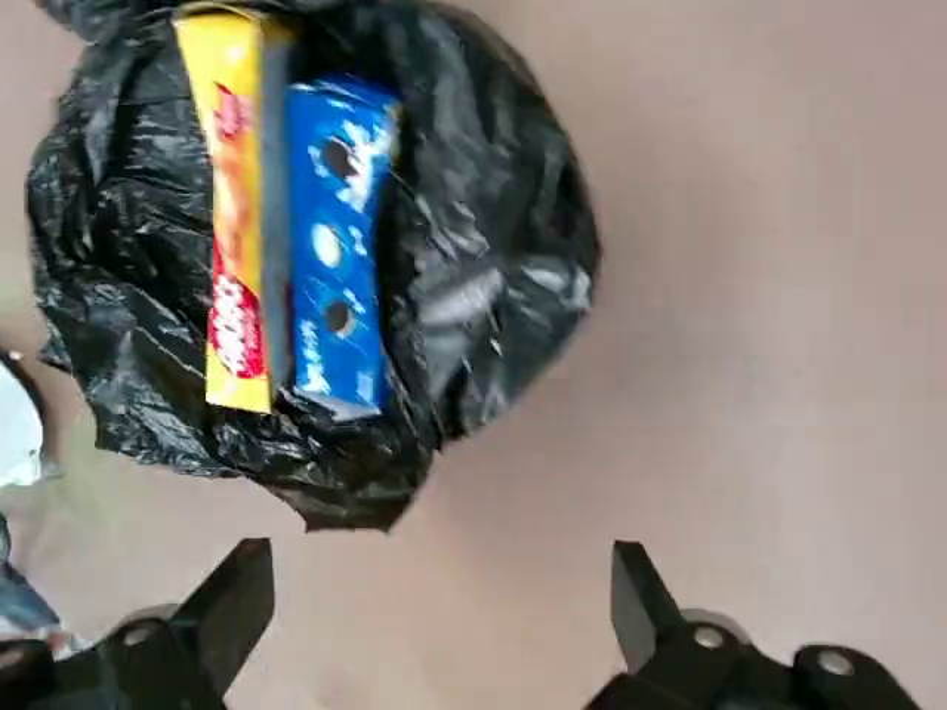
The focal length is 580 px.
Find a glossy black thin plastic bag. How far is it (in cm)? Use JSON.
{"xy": [489, 258], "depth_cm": 23.5}
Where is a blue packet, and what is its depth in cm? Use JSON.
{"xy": [341, 119], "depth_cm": 26.6}
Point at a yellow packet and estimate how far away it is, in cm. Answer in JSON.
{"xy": [234, 48], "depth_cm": 23.7}
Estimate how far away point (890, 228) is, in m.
0.29
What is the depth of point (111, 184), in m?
0.38
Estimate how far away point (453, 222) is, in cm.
22.9
